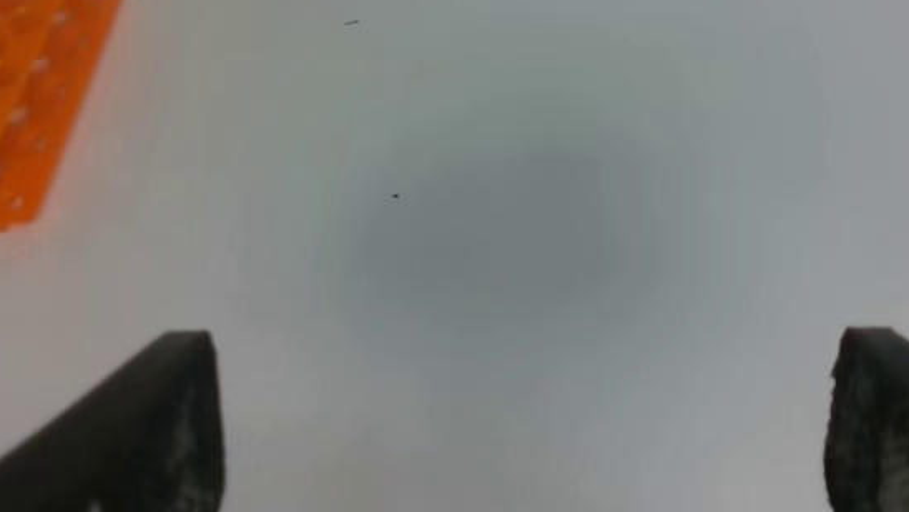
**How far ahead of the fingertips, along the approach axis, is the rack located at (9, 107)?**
about 12.7in

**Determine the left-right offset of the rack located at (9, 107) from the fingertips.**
8.5in to the left

